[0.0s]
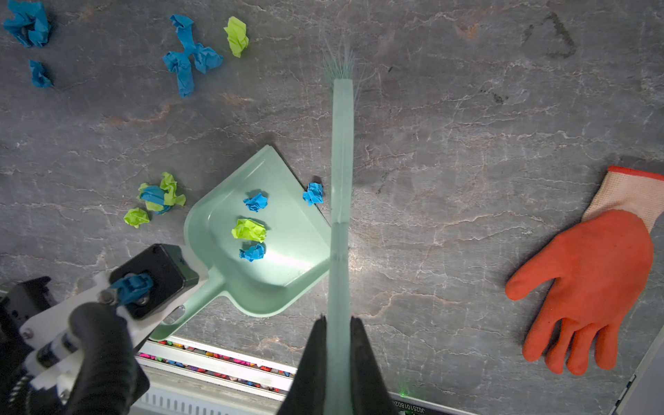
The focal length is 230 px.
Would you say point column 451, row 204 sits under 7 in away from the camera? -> No.
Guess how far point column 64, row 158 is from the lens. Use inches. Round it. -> 11
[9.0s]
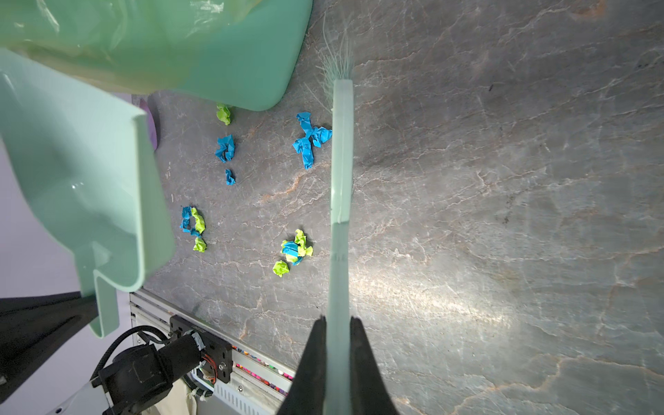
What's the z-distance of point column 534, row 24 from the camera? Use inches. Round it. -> 8
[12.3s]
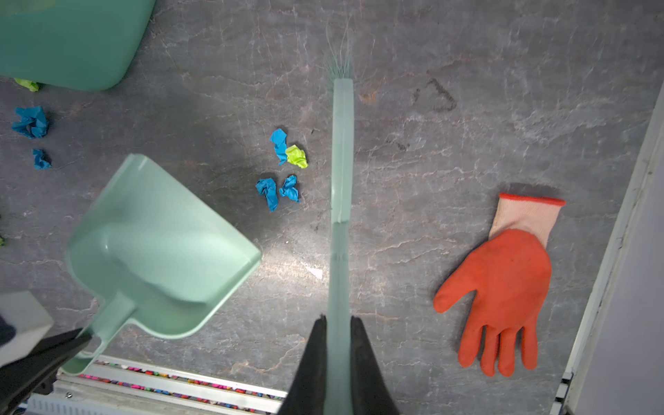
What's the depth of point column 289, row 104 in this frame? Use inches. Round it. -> 11
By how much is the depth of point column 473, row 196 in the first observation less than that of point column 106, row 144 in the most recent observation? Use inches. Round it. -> 2
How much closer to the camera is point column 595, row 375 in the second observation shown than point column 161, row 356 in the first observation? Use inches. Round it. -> 5
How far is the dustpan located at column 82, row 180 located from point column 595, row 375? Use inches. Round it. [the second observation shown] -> 18
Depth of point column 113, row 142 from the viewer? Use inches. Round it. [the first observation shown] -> 10
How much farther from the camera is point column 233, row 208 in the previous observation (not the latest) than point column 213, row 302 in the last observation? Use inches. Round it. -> 6
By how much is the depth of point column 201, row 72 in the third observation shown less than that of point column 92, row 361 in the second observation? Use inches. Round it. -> 12
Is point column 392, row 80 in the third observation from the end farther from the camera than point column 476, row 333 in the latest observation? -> No.
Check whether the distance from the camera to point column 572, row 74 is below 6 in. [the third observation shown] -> No.
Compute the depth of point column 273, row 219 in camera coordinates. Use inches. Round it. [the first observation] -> 10
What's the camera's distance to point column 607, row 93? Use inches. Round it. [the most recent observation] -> 10
